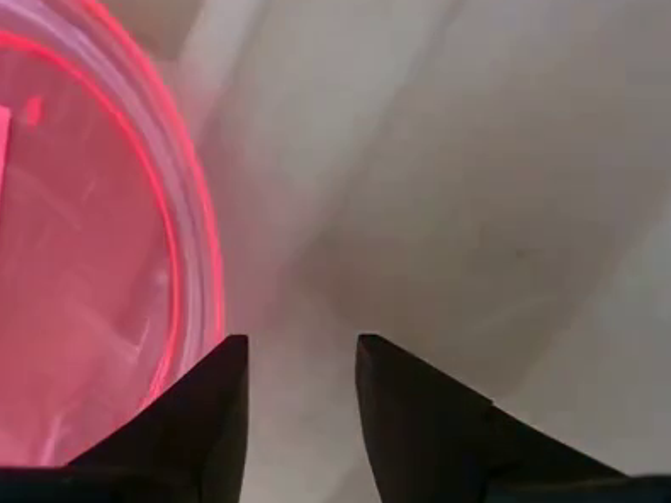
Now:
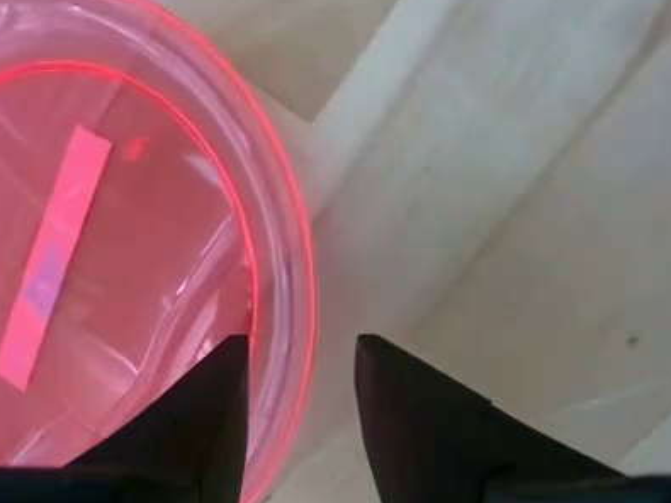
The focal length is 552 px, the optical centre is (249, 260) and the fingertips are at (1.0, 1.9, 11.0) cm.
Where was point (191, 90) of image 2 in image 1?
[66, 39]
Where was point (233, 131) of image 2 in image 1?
[114, 76]
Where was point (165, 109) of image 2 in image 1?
[50, 63]
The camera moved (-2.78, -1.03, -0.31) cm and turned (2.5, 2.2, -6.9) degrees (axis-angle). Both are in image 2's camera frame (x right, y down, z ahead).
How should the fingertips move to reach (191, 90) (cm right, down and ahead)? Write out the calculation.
Same point in image 1: (66, 39)
Lens distortion: small
Corrected for the turn = (66, 39) rotated by (-2.5, -2.2, 6.9) degrees = (72, 42)
Shift in x = 72 - 191 = -119 px
Pixels from centre = 72 - 249 = -177 px
Depth = (focal length * move right - pixels from centre * move ahead) / shift = (552 * (-2.78) - (-177) * (-0.31)) / (-119) = (-1534.56 - 54.87) / (-119) = -1589.43 / (-119) = 13.4 cm
Right of the camera = (x - centre x) * depth / focal length = (191 - 249) * 13.4 / 552 = -1.4 cm
Down from the camera = (y - centre y) * depth / focal length = (90 - 260) * 13.4 / 552 = -4.1 cm
From the fingertips = (right, down, depth) - fingertips = (-1.4, -4.1, 13.4) - (1.0, 1.9, 11.0) = (-2.4, -6.0, 2.4) cm
Between the fingers? no
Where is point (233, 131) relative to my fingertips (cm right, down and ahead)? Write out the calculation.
Same point in image 1: (114, 76)
Lens distortion: small
Corrected for the turn = (114, 76) rotated by (-2.5, -2.2, 6.9) degrees = (115, 85)
Shift in x = 115 - 233 = -118 px
Pixels from centre = 115 - 249 = -134 px
Depth = (focal length * move right - pixels from centre * move ahead) / shift = (552 * (-2.78) - (-134) * (-0.31)) / (-118) = (-1534.56 - 41.54) / (-118) = -1576.1 / (-118) = 13.4 cm
Right of the camera = (x - centre x) * depth / focal length = (233 - 249) * 13.4 / 552 = -0.4 cm
Down from the camera = (y - centre y) * depth / focal length = (131 - 260) * 13.4 / 552 = -3.1 cm
From the fingertips = (right, down, depth) - fingertips = (-0.4, -3.1, 13.4) - (1.0, 1.9, 11.0) = (-1.4, -5.0, 2.4) cm
Between the fingers? no
